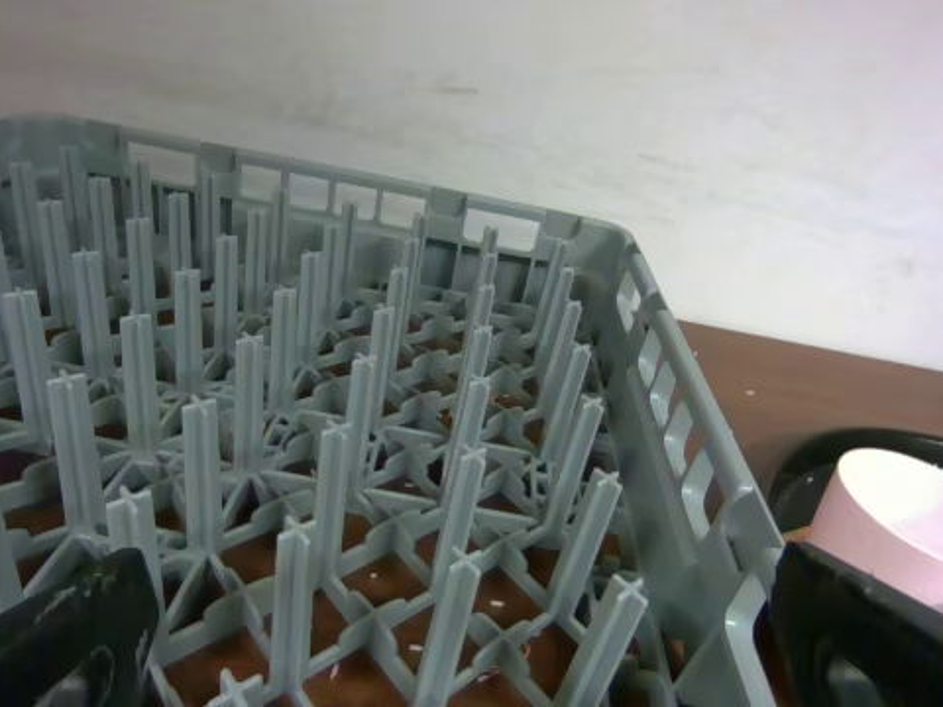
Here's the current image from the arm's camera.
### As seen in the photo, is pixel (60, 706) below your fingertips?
yes

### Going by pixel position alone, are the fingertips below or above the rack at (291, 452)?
below

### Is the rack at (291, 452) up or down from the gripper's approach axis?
down

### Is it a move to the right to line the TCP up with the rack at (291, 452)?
no

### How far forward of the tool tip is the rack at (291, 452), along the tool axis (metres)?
0.213

